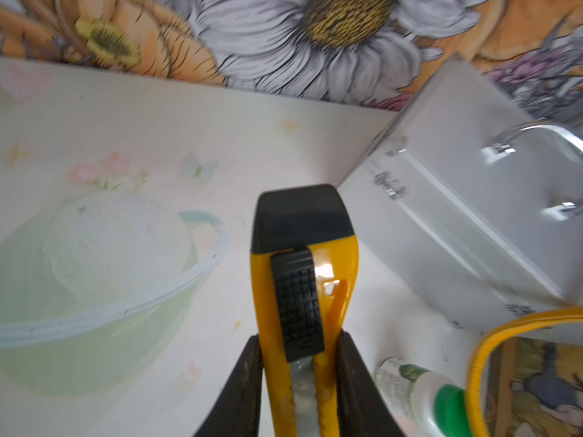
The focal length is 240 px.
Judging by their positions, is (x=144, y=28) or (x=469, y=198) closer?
(x=469, y=198)

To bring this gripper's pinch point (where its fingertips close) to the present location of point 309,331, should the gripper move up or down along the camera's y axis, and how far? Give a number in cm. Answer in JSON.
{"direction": "up", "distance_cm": 1.7}

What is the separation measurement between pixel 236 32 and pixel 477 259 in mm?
354

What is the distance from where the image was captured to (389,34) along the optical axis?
0.309 meters

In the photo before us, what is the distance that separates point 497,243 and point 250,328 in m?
0.259

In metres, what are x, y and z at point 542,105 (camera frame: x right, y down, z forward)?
(0.519, -0.219, 0.485)

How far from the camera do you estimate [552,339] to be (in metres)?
0.235

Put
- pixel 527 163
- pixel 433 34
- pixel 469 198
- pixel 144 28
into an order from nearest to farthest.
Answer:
pixel 469 198
pixel 527 163
pixel 144 28
pixel 433 34

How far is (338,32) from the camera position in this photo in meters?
0.302

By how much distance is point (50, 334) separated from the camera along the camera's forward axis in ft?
0.821

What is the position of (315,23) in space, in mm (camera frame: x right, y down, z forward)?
(29, -221, 290)

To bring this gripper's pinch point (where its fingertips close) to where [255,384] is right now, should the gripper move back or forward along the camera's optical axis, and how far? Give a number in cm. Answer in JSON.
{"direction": "back", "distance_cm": 2.7}

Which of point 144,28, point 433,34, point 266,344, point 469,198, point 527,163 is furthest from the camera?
point 433,34

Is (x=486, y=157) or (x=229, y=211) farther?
(x=229, y=211)

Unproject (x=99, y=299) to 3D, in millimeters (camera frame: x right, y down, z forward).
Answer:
(-201, 79, 266)

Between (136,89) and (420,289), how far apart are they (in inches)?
18.29

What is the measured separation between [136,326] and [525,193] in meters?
0.410

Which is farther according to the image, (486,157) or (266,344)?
(486,157)

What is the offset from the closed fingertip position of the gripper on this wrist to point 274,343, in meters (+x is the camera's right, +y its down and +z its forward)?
(-0.008, -0.013, -0.023)

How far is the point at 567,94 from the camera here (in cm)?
46.0

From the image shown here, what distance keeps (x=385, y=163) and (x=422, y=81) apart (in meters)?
0.269

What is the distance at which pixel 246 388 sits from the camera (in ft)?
0.215

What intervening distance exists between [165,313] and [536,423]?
0.428 metres

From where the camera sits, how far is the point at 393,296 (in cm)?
34.0

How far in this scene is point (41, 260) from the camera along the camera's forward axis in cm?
26.4

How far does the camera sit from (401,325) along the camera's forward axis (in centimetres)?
33.1

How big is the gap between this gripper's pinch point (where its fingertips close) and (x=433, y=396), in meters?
0.209
